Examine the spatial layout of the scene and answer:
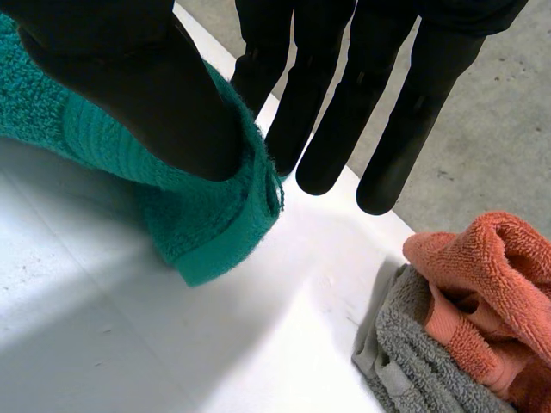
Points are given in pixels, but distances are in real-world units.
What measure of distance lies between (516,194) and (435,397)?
464 millimetres

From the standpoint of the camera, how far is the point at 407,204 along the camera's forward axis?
2.039ft

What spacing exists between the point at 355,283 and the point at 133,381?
9.25 inches

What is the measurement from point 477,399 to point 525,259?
9.3 centimetres

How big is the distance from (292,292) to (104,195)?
15.0cm

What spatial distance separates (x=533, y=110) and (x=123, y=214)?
0.594 metres

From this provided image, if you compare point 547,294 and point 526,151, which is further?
point 526,151

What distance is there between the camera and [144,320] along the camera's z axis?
0.173 metres

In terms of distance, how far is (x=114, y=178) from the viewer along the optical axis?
22.7cm

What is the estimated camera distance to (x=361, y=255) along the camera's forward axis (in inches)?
15.40

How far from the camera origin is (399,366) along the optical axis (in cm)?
22.2

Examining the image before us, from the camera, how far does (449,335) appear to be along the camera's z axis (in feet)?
0.698

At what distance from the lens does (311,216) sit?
0.379 meters

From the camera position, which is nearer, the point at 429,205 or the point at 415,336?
the point at 415,336

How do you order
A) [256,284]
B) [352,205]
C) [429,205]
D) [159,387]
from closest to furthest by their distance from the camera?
1. [159,387]
2. [256,284]
3. [352,205]
4. [429,205]

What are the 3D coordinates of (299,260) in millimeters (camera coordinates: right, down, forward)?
(24, 50, 300)

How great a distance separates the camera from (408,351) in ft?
0.725

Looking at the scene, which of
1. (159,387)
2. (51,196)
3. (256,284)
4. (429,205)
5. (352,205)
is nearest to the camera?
(159,387)

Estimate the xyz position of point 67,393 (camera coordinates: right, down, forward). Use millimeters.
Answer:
(-81, 75, 133)

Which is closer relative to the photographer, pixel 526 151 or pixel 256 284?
pixel 256 284

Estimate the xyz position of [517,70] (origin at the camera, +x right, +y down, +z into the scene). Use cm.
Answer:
(37.1, -20.2, 50.8)

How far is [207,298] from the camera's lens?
207mm

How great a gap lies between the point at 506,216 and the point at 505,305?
50mm
